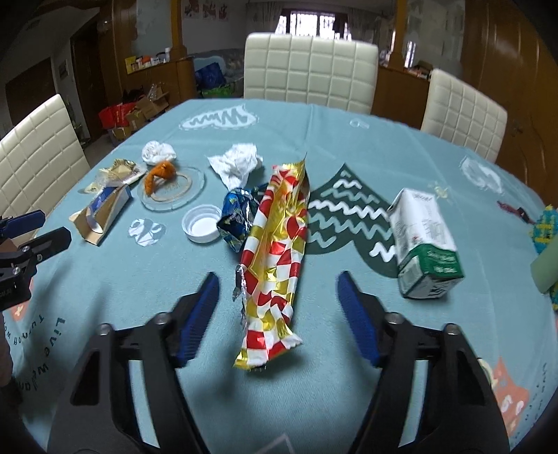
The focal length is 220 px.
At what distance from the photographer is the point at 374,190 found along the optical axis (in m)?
0.25

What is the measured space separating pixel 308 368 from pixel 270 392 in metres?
0.03

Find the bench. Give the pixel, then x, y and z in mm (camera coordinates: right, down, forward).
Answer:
(349, 402), at (47, 118, 100)

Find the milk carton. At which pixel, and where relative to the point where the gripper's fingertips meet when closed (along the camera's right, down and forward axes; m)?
(424, 244), offset (0.112, -0.020, 0.010)

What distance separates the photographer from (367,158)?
29.8 cm

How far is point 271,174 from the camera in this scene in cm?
25.9

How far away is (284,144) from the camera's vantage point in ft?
1.03

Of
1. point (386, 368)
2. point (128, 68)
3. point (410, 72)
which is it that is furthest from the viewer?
point (128, 68)

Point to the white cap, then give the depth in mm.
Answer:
(202, 224), 201 mm

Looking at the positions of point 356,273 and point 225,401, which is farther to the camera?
point 356,273

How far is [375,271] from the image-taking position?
171 millimetres

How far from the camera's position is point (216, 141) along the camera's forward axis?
12.57 inches

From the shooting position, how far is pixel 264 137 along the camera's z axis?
32.9cm

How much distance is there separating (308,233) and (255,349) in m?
0.12

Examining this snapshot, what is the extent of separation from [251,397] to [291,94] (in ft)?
2.22

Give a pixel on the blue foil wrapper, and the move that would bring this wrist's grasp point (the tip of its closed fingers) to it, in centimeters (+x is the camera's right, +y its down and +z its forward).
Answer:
(237, 217), offset (-3.2, -4.2, 3.0)

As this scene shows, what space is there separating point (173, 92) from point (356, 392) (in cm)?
249.9

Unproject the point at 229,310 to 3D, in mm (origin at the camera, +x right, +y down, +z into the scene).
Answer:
(-36, 63, 146)

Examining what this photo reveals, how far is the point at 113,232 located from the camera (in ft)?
0.62

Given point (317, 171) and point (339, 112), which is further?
point (339, 112)

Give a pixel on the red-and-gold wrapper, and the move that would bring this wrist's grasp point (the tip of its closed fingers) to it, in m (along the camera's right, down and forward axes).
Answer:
(276, 244), offset (-0.003, -0.020, 0.042)

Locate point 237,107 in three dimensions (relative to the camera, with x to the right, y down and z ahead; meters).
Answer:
(-0.097, -0.275, 0.447)
